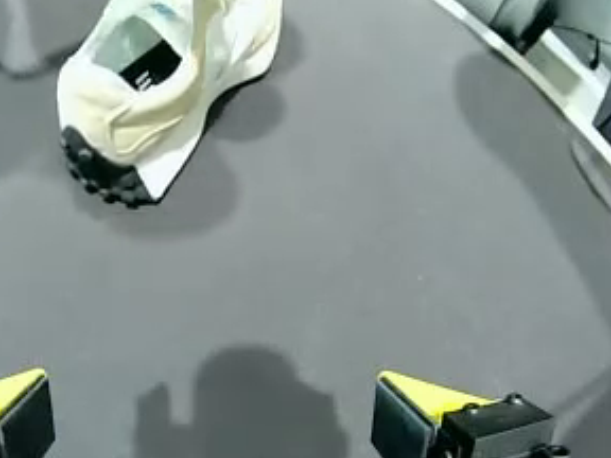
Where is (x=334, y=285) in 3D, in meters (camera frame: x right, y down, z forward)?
(0.021, 0.041, 0.325)

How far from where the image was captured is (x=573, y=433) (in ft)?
1.028

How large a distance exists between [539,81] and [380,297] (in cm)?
36.5

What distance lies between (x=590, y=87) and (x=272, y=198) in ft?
3.054

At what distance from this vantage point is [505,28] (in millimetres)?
811

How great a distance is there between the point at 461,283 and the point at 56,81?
15.56 inches

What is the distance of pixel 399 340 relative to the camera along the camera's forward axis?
318 mm

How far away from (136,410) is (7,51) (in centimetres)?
36.8

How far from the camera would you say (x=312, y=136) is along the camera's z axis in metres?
0.374

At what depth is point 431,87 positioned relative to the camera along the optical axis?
42.9 cm

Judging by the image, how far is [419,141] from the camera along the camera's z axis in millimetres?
396

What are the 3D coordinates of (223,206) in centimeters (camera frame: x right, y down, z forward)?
(-6.1, -1.7, 33.3)

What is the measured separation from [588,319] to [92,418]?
1.395 feet

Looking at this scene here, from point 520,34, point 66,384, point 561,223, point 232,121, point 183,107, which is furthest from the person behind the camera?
point 520,34

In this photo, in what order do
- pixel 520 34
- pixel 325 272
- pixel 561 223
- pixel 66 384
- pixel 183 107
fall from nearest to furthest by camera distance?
pixel 66 384, pixel 183 107, pixel 325 272, pixel 561 223, pixel 520 34

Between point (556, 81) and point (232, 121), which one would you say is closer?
point (232, 121)

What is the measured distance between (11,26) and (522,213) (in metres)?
0.554

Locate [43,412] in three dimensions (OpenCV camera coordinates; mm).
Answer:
(-63, 47, 91)

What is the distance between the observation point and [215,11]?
0.306 meters

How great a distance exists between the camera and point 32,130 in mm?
326

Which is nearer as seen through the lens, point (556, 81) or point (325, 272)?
point (325, 272)

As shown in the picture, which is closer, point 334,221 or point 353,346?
point 353,346

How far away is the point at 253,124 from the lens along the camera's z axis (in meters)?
0.368
